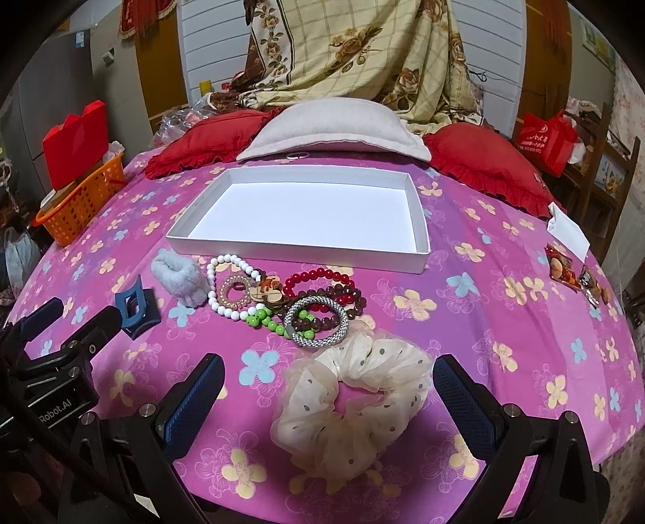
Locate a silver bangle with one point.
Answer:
(317, 327)

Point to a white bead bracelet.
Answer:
(228, 268)

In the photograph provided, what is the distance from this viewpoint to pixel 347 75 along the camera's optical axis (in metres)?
0.713

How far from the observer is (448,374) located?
0.302 feet

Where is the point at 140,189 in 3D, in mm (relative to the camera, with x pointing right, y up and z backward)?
(-501, 263, -501)

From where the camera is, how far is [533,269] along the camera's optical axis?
0.906ft

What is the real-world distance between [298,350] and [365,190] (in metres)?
0.298

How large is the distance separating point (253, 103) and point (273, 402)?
106.2 centimetres

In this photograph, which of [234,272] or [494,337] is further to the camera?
[234,272]

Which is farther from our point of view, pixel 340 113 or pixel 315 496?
pixel 340 113

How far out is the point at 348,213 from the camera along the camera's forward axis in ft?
1.157

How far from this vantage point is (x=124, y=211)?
1.410 ft

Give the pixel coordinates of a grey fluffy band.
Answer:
(179, 276)

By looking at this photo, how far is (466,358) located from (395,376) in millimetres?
88

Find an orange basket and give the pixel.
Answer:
(79, 204)

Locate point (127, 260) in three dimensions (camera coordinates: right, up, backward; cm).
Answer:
(-32.7, 4.3, -31.5)

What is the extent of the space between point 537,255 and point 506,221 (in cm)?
9.0

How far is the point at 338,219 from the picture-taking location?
34.2 centimetres

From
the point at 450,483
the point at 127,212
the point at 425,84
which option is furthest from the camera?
the point at 425,84

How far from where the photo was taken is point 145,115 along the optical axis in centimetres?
96.5

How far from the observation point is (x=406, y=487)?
136 millimetres

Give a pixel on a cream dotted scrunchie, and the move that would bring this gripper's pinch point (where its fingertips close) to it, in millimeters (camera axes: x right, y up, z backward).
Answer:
(351, 407), offset (18, -52, -37)

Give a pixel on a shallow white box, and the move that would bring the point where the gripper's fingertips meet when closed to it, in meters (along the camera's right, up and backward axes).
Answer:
(296,252), offset (-0.032, 0.074, -0.141)
